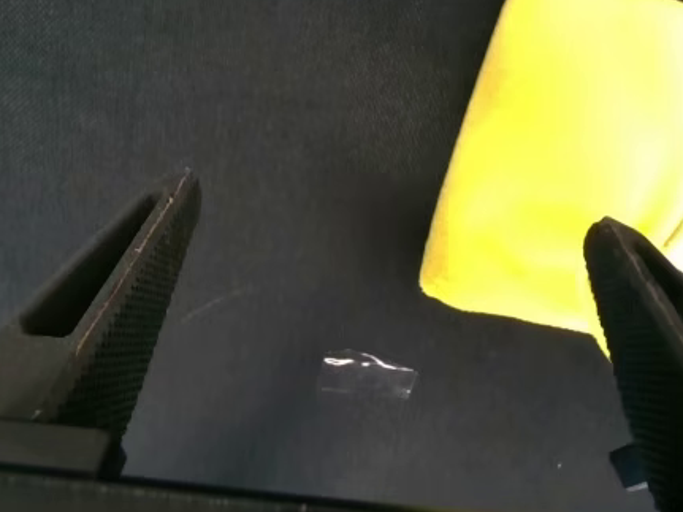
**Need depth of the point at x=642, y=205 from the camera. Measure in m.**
0.218

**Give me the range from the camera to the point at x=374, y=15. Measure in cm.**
22.5

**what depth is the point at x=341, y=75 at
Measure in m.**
0.237

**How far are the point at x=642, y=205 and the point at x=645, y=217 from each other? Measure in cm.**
0.6

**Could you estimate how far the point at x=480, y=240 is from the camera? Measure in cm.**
23.7

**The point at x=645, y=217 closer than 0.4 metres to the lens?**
Yes.

